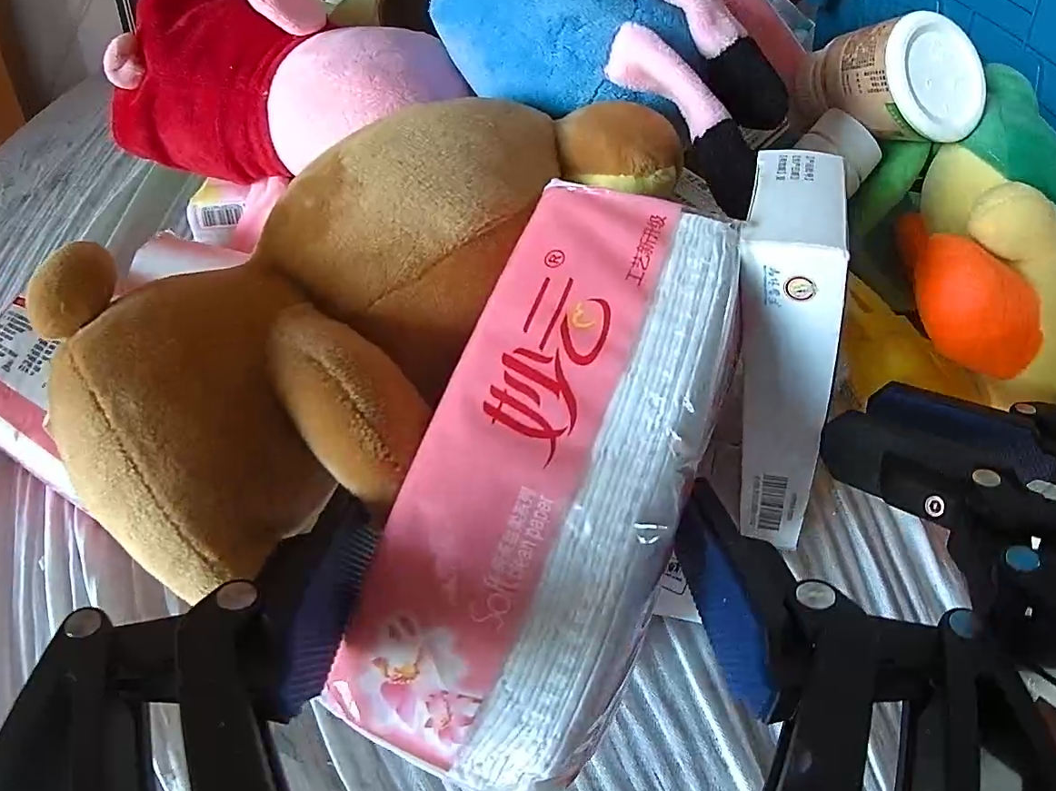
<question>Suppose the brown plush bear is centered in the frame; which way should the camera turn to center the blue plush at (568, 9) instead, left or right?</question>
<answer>Right.</answer>
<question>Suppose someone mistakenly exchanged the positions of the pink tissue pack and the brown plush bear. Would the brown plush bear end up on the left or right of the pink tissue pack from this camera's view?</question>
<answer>Right.</answer>
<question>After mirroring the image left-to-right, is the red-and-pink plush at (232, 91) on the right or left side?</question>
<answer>Right.</answer>
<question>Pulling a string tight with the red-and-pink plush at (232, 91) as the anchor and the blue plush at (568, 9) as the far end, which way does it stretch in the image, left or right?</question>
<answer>Right.</answer>
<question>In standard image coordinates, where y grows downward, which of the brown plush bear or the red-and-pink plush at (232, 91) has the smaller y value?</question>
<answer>The red-and-pink plush.</answer>
